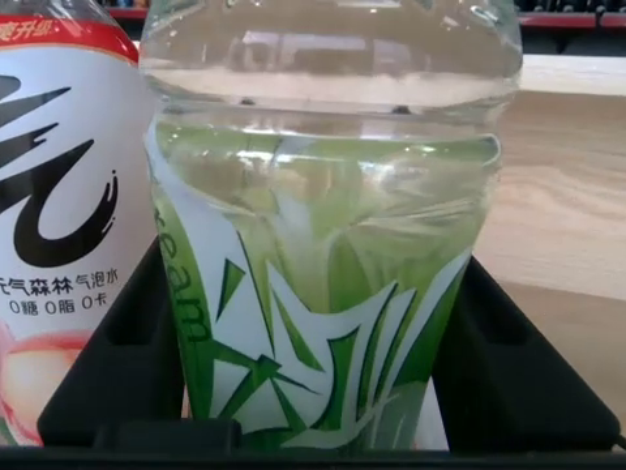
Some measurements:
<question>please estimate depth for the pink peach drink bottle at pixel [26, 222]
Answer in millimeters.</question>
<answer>101 millimeters.</answer>
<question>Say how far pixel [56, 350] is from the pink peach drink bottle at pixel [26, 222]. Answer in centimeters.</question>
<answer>4.3 centimeters.</answer>
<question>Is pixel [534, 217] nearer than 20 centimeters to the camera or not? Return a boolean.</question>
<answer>False</answer>
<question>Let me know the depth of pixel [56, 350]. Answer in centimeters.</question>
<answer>12.1 centimeters.</answer>
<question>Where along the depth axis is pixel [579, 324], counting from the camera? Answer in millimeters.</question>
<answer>331 millimeters.</answer>
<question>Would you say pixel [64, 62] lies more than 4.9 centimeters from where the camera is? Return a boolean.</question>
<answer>True</answer>
